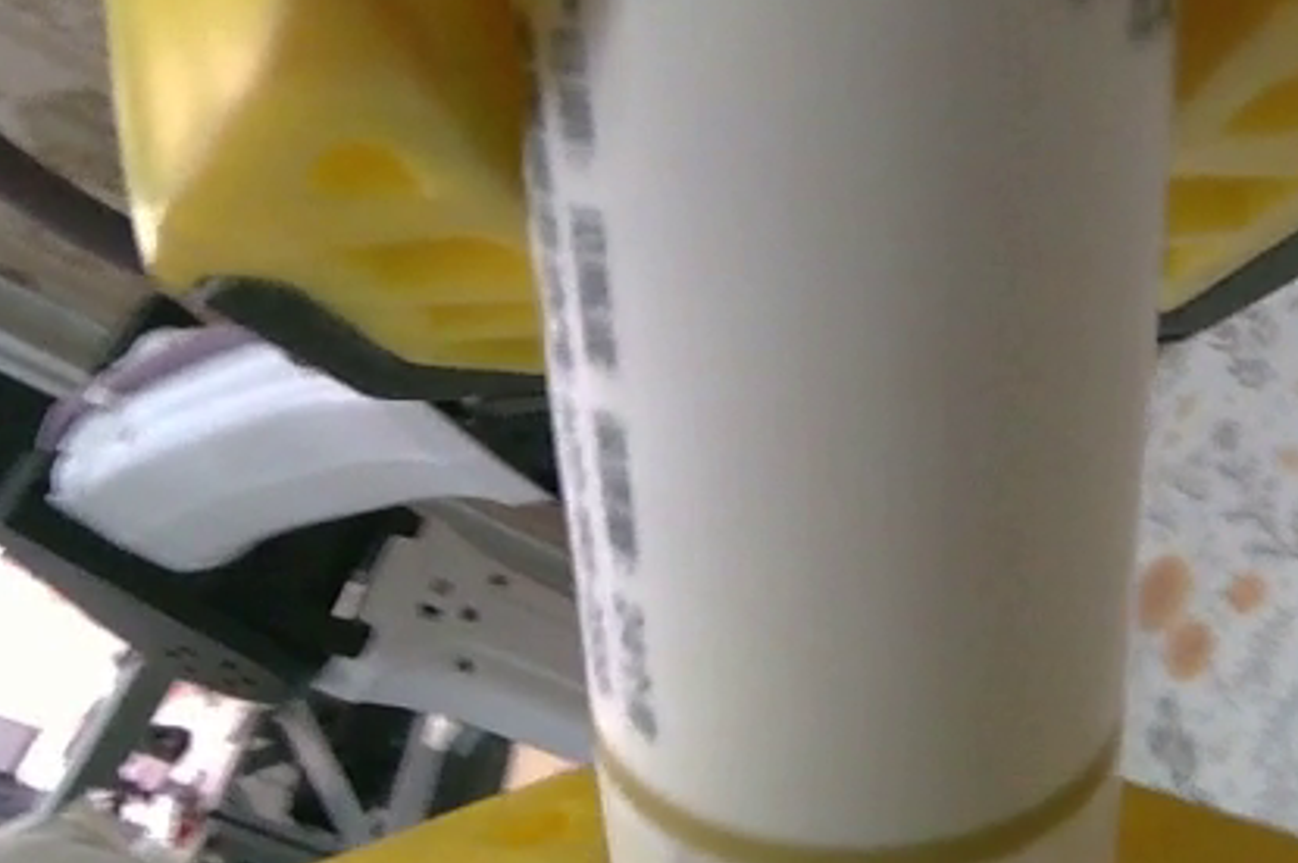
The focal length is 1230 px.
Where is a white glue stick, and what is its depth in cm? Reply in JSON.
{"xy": [852, 154], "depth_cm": 3.7}
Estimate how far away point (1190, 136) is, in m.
0.050
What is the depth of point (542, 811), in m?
0.081
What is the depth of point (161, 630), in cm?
38.5
